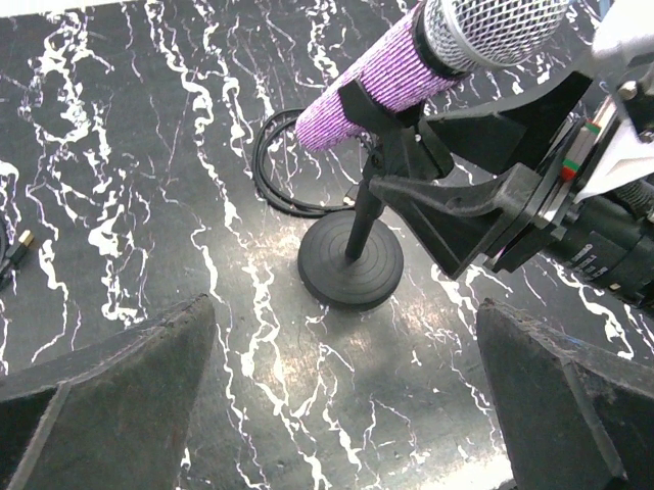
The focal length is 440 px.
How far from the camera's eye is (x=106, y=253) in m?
0.447

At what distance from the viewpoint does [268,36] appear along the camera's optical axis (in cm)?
60.2

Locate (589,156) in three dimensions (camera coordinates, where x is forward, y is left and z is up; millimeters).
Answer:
(184, -113, 38)

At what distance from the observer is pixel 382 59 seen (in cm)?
22.8

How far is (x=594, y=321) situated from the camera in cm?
46.0

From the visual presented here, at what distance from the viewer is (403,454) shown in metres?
0.388

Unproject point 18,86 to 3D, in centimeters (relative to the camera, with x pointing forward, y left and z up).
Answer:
(52.6, 35.5, 18.3)

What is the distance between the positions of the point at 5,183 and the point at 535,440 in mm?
543

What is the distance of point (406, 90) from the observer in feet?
0.745

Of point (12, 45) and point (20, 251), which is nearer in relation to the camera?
point (20, 251)

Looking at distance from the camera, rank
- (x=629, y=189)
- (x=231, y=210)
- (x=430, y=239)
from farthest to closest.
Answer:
1. (x=231, y=210)
2. (x=430, y=239)
3. (x=629, y=189)

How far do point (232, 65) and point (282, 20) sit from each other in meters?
0.112

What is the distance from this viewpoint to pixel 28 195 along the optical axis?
467mm

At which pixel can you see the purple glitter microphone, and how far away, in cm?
[386,87], 23.4 cm

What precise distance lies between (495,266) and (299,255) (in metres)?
0.238

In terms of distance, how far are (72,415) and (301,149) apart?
471 mm

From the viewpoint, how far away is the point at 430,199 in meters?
0.235

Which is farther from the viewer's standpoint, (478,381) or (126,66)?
(126,66)
